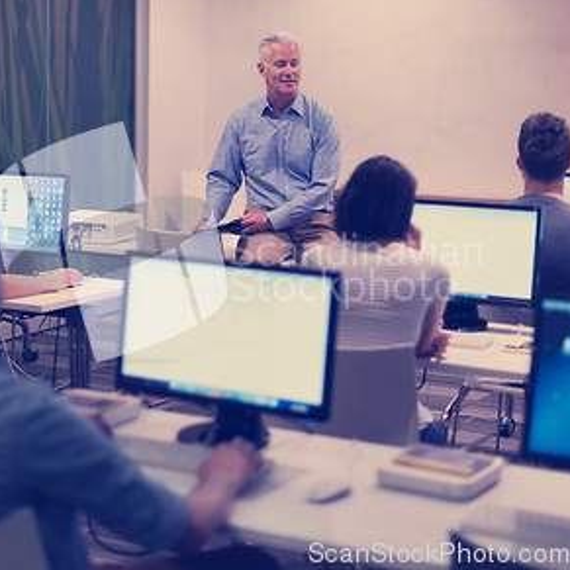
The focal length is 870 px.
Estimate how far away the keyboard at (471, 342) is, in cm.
292.2
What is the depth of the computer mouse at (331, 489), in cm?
162.9
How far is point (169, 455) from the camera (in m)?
1.825
